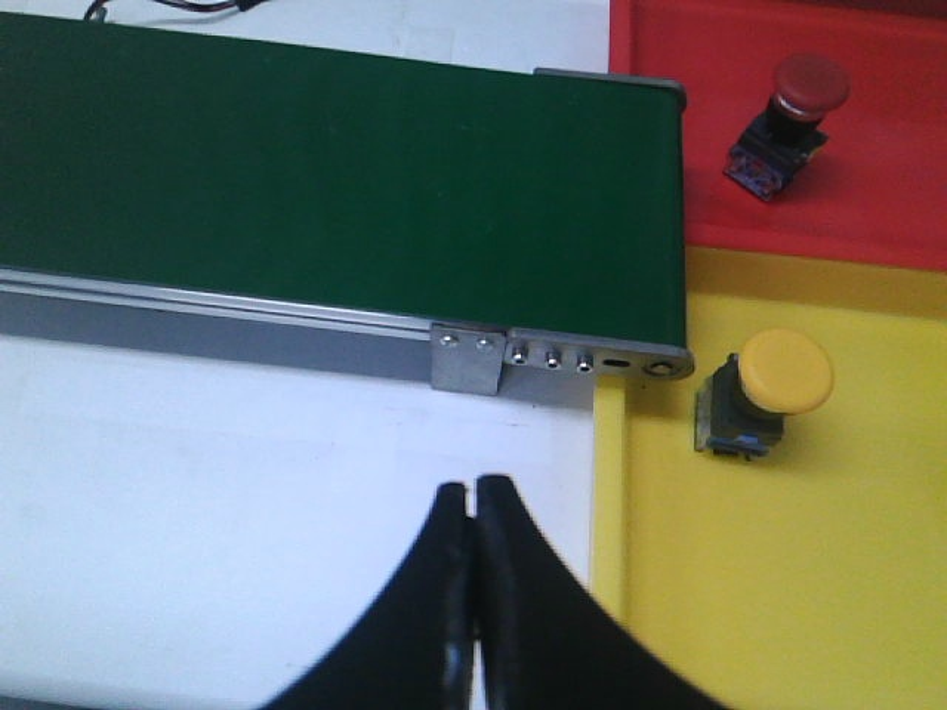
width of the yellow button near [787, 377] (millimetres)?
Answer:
38mm
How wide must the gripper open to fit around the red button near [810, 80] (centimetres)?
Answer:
3.6cm
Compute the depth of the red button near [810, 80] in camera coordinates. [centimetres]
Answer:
37.1cm
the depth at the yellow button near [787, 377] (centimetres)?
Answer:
29.8cm
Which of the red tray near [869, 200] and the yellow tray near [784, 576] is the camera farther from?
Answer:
the red tray
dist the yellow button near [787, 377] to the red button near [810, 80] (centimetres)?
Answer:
16.8cm
